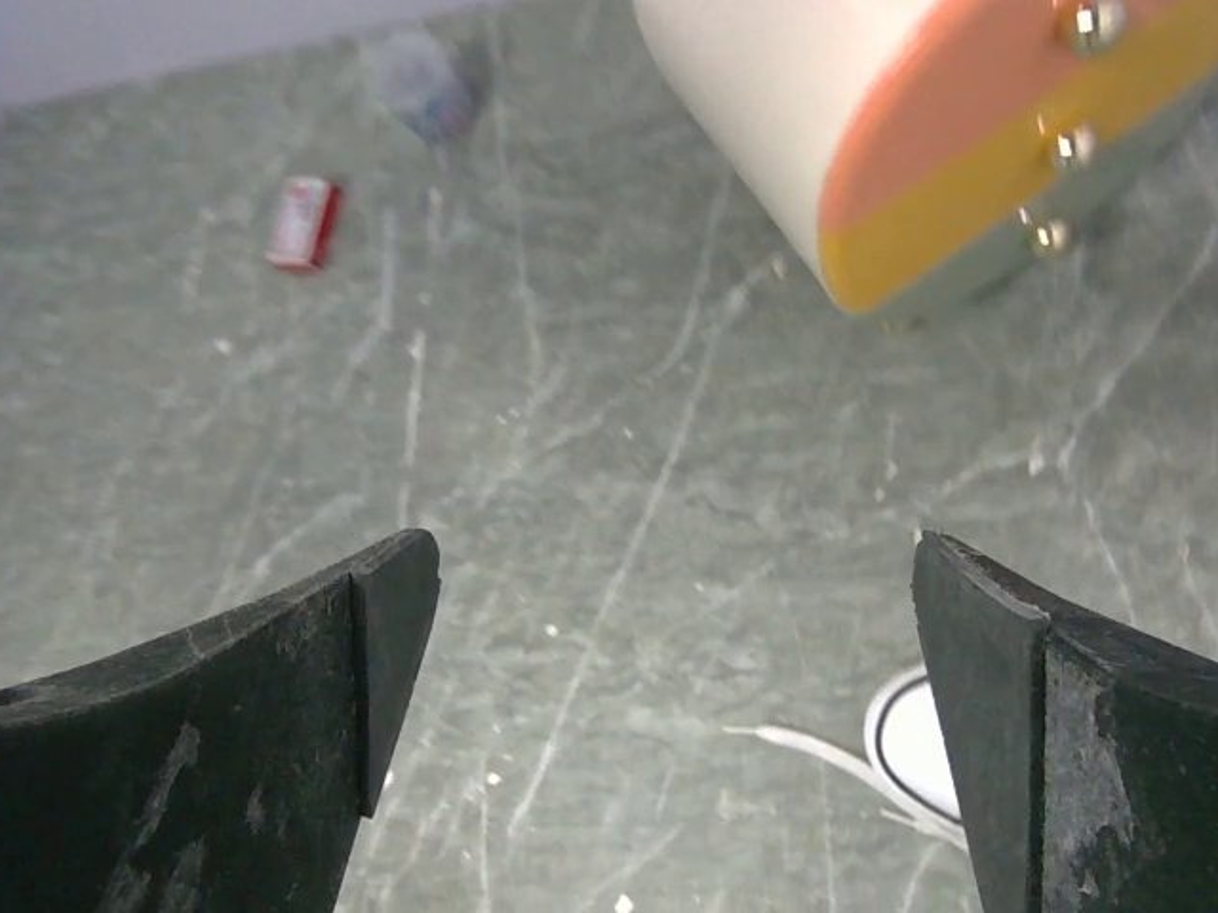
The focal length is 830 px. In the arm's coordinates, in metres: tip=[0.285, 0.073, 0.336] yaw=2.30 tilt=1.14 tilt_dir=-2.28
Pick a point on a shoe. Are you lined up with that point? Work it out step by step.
Shoe: at (904, 750)
Going straight down, the gripper lands at: (856, 633)
Offset right in the picture ≈ 0.024 m
Offset up in the picture ≈ -0.060 m
Picture right, in the arm's axes = (cos(yaw), sin(yaw)) = (cos(2.30), sin(2.30)) = (-0.666, 0.746)
Picture up, in the arm's axes = (-sin(yaw), cos(yaw)) = (-0.746, -0.666)
Move = offset right × picture right + offset up × picture up = 0.024 × (-0.666, 0.746) + (-0.060) × (-0.746, -0.666) = (0.029, 0.058) m
New position = tip + move = (0.285, 0.073) + (0.029, 0.058) = (0.314, 0.131) m
Distance to move = √(0.029² + 0.058²) = 0.065 m
Lined up (within 0.02 m)? 0.065 ≥ 0.02, so no
